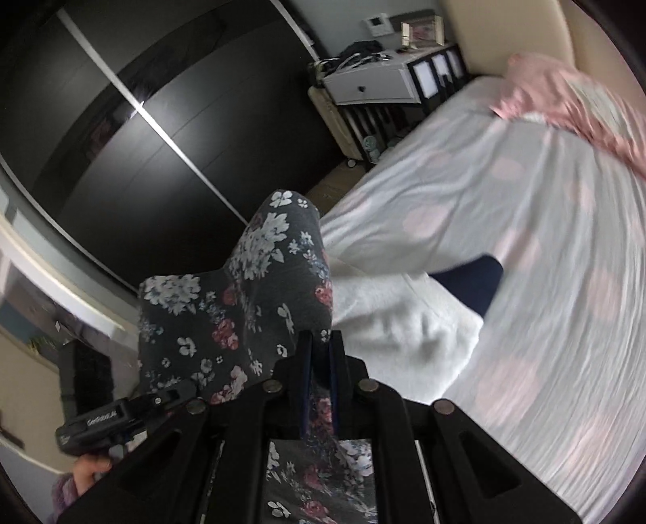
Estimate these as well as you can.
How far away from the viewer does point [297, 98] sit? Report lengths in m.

1.101

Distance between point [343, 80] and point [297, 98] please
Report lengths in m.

0.430

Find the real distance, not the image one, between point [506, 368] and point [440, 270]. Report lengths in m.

0.147

